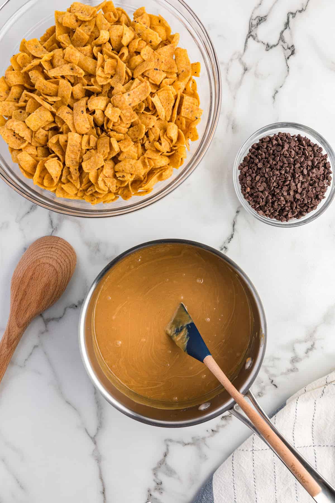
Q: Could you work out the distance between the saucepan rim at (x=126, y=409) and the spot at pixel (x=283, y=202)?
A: It comes to 258 millimetres.
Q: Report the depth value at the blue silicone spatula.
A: About 525 millimetres.
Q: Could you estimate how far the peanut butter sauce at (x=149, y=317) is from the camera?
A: Approximately 565 millimetres.
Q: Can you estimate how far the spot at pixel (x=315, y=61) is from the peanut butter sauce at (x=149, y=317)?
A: Estimated: 326 millimetres.
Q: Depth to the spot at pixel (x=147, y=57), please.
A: The camera is 487 millimetres from the spot at pixel (x=147, y=57).
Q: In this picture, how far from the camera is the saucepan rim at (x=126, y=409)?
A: About 542 millimetres.
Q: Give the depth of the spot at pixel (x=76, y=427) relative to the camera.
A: Around 611 millimetres.
